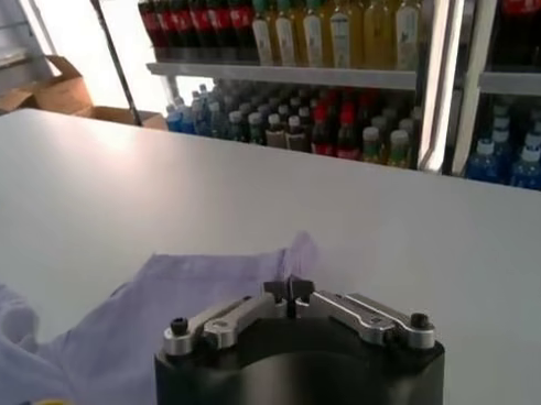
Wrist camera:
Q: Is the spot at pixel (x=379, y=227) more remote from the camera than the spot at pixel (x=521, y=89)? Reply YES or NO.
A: NO
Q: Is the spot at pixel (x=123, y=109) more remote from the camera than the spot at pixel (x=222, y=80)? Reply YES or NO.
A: YES
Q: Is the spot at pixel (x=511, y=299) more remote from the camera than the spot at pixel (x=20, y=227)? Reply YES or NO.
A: NO
